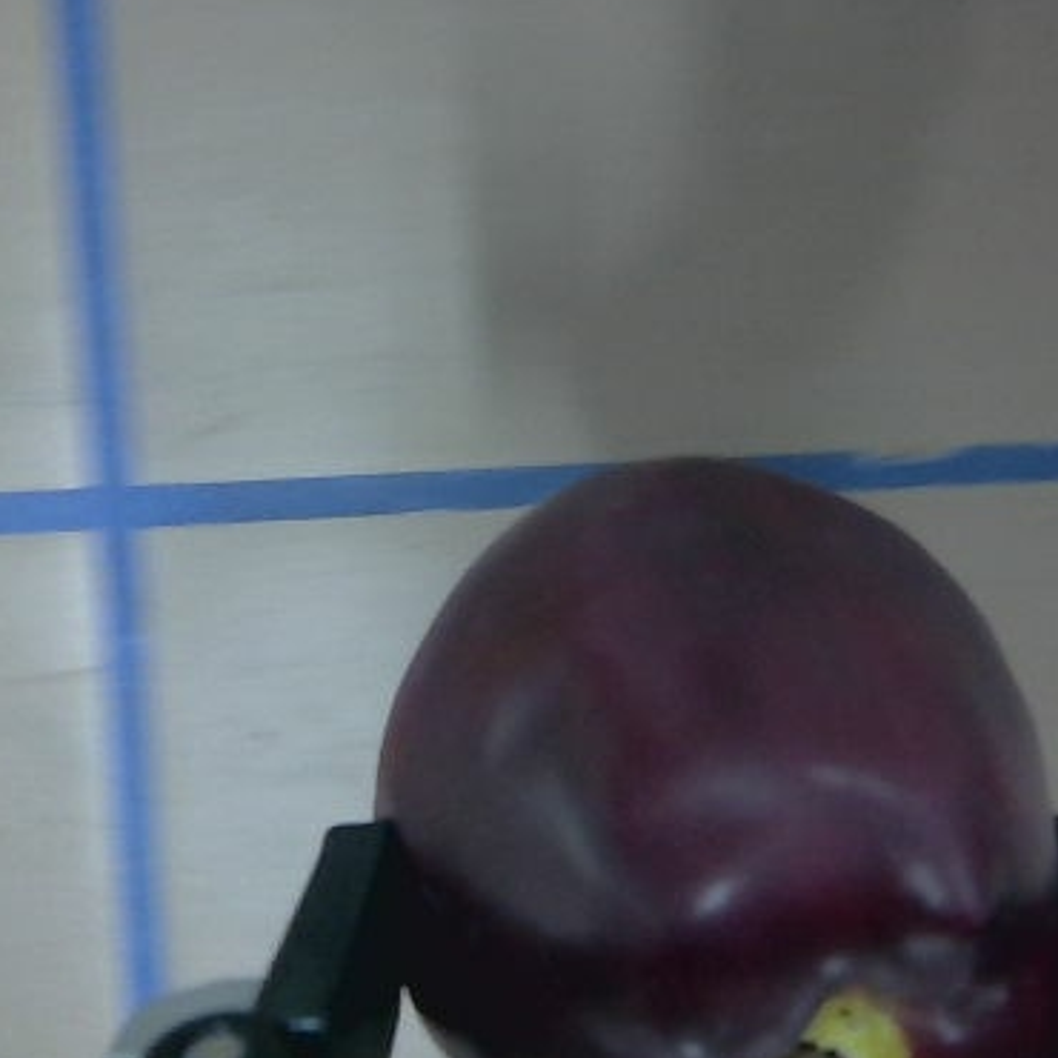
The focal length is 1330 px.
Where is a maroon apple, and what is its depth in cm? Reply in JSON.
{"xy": [710, 776], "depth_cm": 11.5}
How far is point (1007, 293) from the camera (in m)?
0.31
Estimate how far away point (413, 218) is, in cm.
29.7
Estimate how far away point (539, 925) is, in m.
0.12
